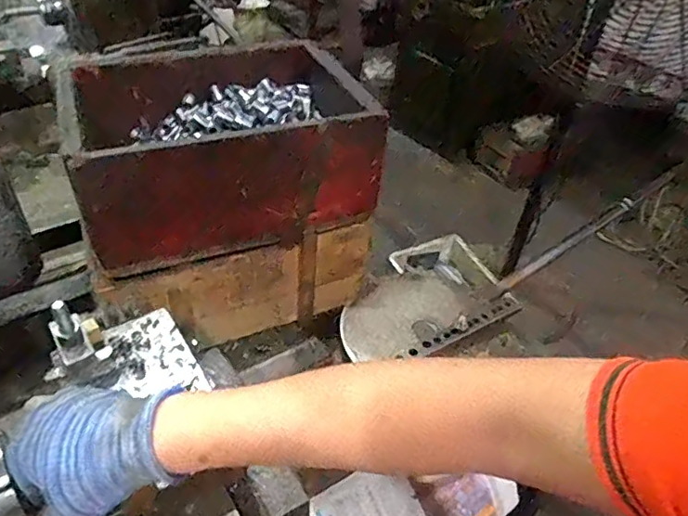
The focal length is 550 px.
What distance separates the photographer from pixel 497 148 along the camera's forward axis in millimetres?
2589

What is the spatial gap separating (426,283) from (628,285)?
5.314 ft

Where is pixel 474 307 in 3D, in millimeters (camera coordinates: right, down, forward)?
(153, 58, 657)

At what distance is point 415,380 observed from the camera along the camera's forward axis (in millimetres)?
326

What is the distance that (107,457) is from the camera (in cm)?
33.1

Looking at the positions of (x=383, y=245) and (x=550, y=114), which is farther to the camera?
(x=550, y=114)

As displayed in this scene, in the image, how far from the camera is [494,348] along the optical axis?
61.2 cm

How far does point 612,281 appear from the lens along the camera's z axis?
2002 mm

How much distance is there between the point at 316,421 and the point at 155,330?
26.6 cm

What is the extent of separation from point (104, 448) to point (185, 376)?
0.529 feet

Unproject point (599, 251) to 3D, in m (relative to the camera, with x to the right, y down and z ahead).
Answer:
(0.926, -0.025, 2.055)

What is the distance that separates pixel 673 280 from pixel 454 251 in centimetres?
150.0

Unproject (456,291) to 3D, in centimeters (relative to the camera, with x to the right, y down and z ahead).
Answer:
(13.7, 4.1, 68.2)

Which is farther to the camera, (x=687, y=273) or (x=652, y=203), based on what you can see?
(x=652, y=203)

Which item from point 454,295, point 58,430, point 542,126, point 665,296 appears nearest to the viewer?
point 58,430

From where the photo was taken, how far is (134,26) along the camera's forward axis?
1213mm

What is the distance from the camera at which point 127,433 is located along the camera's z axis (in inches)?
13.23

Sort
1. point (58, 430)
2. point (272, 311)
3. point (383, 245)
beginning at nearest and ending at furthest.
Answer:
point (58, 430) → point (272, 311) → point (383, 245)

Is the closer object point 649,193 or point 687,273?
point 687,273

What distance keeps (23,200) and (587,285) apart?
178.7cm

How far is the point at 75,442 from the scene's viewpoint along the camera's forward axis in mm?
337

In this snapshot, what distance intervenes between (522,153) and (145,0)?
1.855 meters

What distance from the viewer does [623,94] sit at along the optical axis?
2333 mm
